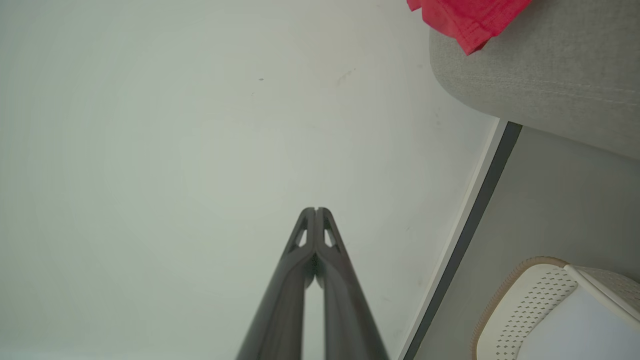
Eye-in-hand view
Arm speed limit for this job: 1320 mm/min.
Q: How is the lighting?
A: The light is soft and even, with a pale wall filling much of the view.
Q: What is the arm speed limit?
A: 1320 mm/min
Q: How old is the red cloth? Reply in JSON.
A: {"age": null, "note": "can't tell from the photo"}
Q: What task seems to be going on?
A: The gripper is closed and holding nothing, so the task isn't clear, though it may involve the red cloth or the white basket.
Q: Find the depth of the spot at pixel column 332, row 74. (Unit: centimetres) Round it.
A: 49 centimetres
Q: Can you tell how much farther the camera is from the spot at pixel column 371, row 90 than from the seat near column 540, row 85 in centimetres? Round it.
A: 32 centimetres
